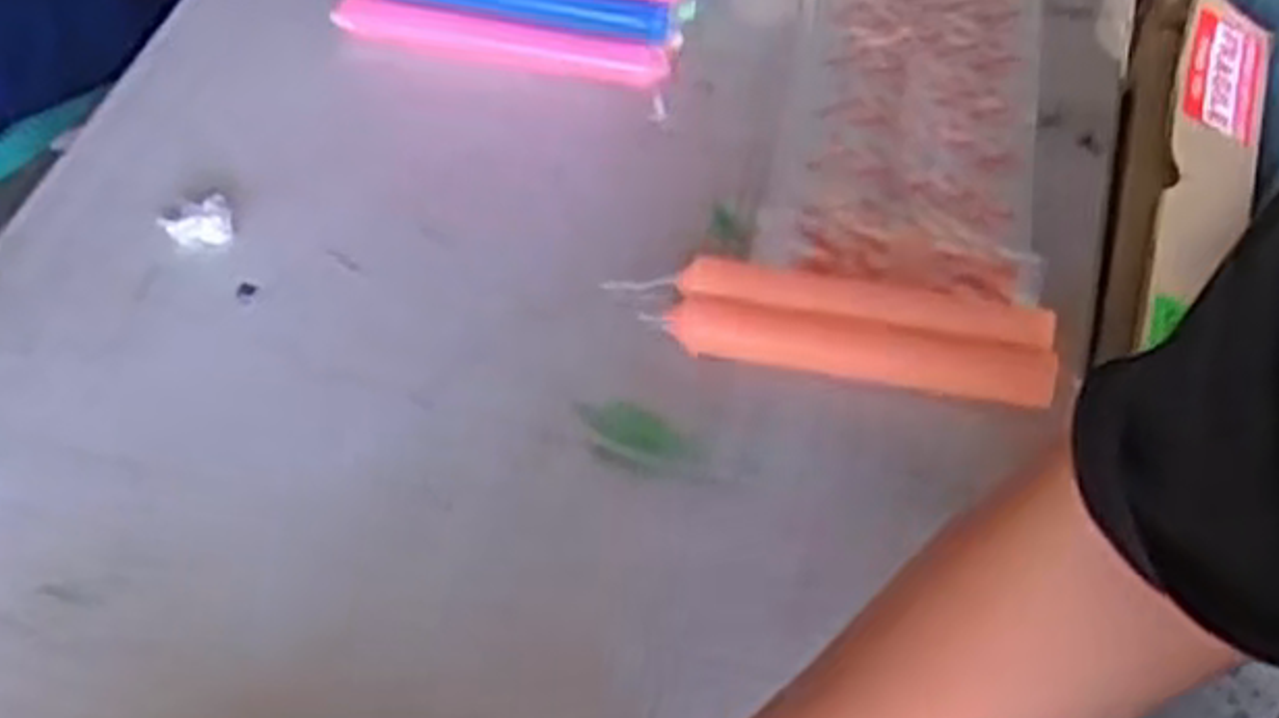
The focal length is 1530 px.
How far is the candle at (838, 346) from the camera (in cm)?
79.4
